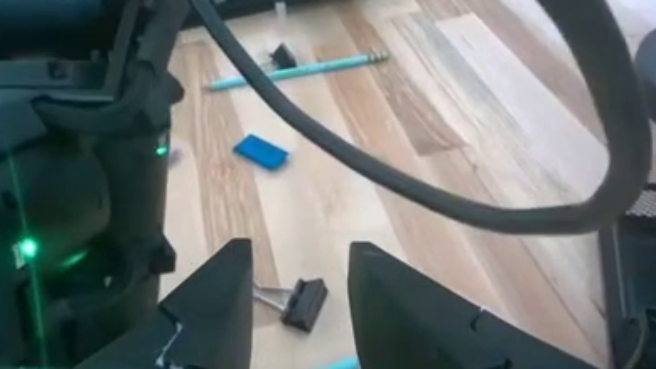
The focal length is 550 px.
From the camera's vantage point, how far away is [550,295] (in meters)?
0.36

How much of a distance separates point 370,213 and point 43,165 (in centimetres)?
27.8

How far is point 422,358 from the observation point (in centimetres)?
7.4

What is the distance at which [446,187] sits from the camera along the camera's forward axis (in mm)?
424

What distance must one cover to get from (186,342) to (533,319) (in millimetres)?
321

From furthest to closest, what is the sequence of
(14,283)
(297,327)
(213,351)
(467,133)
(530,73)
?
(530,73), (467,133), (297,327), (14,283), (213,351)

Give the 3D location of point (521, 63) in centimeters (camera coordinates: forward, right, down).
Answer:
(52.6, 17.5, -11.2)

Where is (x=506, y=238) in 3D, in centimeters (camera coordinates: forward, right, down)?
(38.9, 11.8, 3.6)

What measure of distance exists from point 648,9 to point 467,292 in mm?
385

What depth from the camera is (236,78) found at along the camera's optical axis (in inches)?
21.11

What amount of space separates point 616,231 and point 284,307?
21.0 centimetres

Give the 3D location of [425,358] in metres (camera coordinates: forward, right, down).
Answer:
(0.073, 0.012, 0.022)

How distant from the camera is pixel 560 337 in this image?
1.110ft

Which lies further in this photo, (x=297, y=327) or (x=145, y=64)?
(x=297, y=327)

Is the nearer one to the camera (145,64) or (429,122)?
(145,64)

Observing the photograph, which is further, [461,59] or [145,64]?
[461,59]

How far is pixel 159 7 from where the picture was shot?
7.40 inches

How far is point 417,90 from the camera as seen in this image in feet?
1.67

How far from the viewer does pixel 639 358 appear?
0.29 meters

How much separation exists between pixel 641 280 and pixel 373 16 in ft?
1.23

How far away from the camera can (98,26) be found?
17.8cm

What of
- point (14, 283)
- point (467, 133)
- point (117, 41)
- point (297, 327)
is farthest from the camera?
point (467, 133)

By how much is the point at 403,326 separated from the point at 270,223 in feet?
1.10
